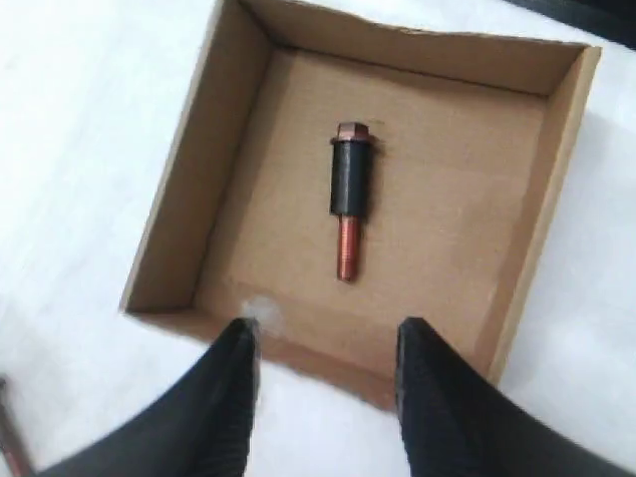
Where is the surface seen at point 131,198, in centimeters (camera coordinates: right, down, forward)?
(-10.3, -2.2, 27.3)

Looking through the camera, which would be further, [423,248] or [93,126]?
[93,126]

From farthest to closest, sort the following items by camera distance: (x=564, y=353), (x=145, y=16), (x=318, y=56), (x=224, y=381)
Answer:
(x=145, y=16)
(x=318, y=56)
(x=564, y=353)
(x=224, y=381)

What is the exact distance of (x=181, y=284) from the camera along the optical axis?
235mm

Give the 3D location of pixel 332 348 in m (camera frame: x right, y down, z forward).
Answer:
(0.007, 0.052, 0.235)

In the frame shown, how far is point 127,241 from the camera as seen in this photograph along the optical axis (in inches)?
10.70

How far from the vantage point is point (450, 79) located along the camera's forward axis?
228 millimetres

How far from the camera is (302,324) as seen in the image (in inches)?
9.44

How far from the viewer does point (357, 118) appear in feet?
0.781

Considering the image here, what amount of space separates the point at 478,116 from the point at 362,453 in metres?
0.165

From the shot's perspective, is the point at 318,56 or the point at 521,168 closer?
the point at 521,168

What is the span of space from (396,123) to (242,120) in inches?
2.96

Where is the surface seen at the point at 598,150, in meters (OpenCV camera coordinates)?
(0.122, -0.038, 0.209)

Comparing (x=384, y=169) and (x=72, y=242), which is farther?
(x=72, y=242)

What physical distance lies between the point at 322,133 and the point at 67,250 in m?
0.161

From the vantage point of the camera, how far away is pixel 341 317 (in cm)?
23.5

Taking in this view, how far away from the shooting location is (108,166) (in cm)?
27.8

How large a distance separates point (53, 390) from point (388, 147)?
0.226 metres

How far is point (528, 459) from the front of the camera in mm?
64

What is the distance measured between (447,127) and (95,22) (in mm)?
214

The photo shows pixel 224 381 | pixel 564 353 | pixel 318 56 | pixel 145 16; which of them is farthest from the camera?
pixel 145 16

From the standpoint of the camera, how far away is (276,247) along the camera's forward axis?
0.246m

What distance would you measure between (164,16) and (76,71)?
0.063 meters
